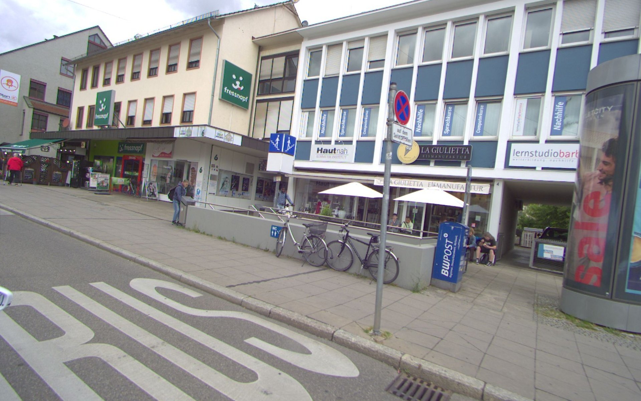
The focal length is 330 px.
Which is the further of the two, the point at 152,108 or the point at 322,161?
the point at 152,108

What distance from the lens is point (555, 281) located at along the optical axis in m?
10.5

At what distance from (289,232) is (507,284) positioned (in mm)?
6059

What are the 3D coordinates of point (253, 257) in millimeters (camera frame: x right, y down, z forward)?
(-1604, 1085, 7674)

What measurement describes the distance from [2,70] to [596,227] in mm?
45993

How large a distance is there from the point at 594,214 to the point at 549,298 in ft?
8.61

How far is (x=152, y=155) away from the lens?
64.8 ft

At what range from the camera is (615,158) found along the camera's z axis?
6.03 meters

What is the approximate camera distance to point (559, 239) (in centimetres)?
1398

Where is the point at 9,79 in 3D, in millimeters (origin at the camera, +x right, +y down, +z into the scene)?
(-30510, -12248, 32184)

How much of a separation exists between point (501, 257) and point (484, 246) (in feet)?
8.29

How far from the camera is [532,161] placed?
11.7 metres

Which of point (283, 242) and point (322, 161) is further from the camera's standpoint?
point (322, 161)

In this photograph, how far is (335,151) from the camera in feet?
53.1

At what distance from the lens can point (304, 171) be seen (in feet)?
57.6

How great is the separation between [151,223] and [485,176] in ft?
39.4

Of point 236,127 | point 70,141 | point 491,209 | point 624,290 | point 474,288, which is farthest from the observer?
point 70,141

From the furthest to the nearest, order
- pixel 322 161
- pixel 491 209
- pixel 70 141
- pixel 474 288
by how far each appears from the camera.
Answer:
pixel 70 141 > pixel 322 161 > pixel 491 209 > pixel 474 288

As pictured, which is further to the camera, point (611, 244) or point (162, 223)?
point (162, 223)

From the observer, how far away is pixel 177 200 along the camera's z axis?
1110 cm

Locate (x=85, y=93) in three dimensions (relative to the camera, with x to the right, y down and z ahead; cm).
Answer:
(-1876, -885, 2619)

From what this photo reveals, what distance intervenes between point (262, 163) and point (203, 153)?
3814 millimetres

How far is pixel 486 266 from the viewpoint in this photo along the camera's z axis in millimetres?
11573
